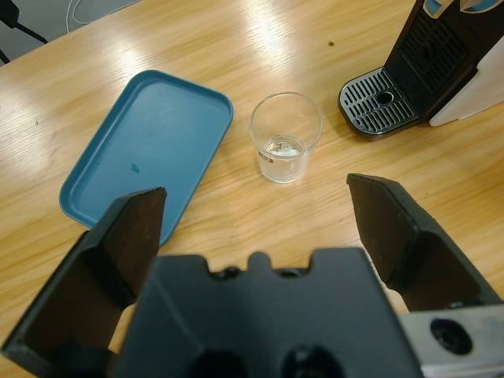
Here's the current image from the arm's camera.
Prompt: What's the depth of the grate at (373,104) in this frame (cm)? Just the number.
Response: 28.8

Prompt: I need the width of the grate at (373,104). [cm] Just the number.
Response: 7.4

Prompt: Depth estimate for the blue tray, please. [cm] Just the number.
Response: 33.1

